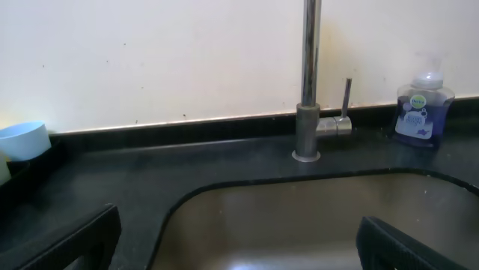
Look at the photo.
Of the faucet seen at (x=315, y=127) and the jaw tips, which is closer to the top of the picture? the faucet seen at (x=315, y=127)
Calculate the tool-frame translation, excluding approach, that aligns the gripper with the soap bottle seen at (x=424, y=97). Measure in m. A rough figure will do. 0.30 meters right; 0.06 meters down
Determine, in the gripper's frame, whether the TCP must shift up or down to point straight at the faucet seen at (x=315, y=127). down
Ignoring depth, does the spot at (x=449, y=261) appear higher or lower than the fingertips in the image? lower
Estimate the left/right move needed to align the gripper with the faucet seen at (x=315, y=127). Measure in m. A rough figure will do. 0.12 meters right
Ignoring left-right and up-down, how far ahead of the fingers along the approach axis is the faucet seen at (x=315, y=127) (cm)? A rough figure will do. about 29 centimeters
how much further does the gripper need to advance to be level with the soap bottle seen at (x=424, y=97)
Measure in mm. about 323 millimeters
